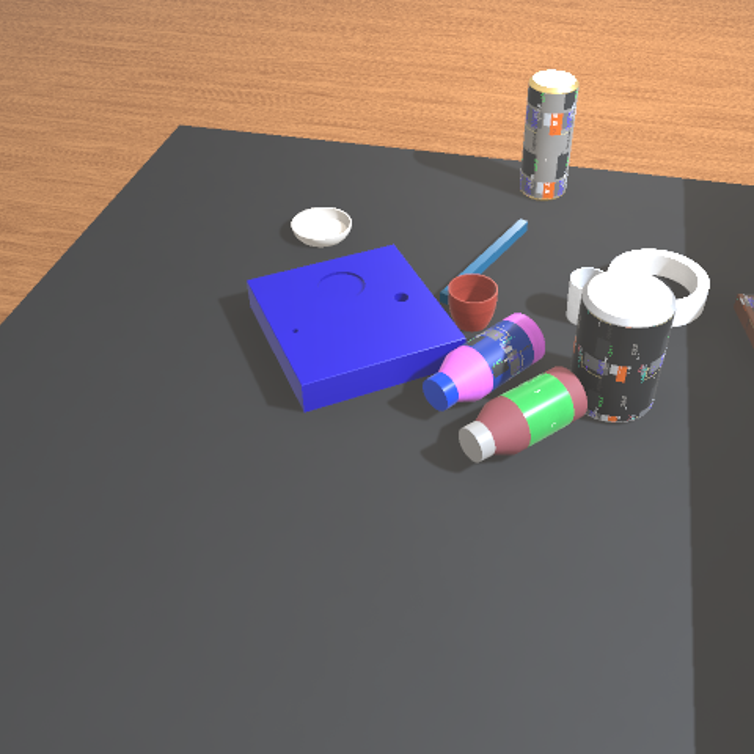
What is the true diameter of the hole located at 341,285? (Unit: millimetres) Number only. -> 45
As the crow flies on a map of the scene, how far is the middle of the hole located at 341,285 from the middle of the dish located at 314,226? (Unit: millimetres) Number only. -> 140
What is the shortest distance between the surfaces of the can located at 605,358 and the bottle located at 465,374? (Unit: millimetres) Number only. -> 27
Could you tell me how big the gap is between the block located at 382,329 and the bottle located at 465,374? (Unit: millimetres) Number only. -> 5
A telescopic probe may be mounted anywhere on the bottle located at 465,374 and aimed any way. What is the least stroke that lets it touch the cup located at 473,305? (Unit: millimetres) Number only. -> 23
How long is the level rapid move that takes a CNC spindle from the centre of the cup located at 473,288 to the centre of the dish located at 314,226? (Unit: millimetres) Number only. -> 215
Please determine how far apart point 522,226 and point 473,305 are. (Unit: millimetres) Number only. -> 184
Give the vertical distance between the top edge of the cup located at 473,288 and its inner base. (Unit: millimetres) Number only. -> 34
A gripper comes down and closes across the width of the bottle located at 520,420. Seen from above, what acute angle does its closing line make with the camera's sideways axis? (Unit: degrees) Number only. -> 57
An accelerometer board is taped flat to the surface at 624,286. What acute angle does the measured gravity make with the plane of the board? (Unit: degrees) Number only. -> 90
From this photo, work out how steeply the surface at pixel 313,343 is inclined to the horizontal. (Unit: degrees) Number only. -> 0
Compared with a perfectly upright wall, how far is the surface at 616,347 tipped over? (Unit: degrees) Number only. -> 0
